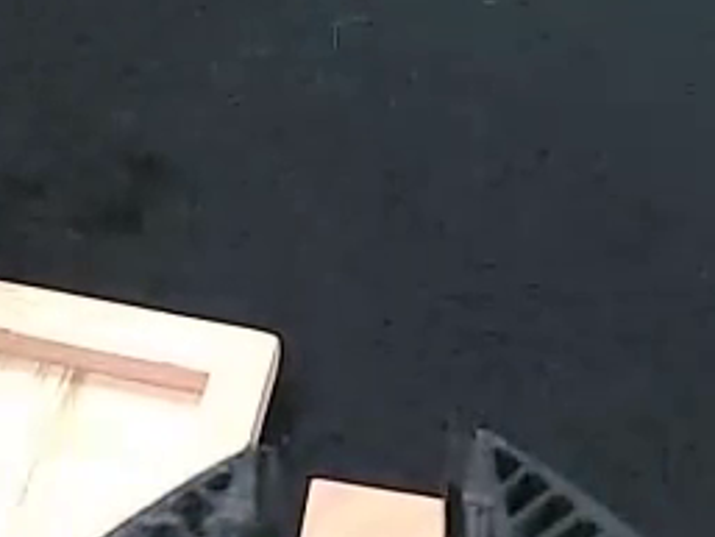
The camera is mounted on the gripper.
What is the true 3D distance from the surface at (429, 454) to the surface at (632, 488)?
Roughly 33 mm.
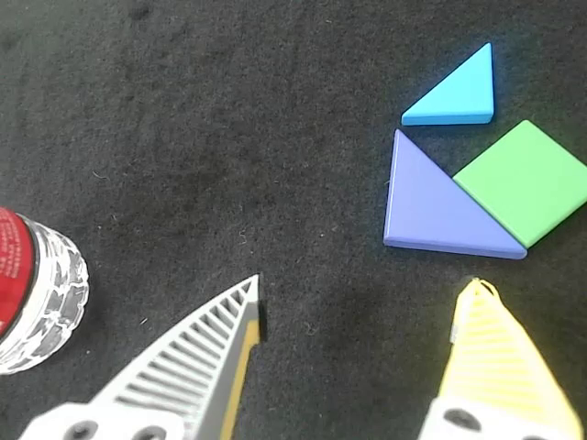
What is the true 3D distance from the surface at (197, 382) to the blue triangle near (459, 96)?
Roughly 141 mm.
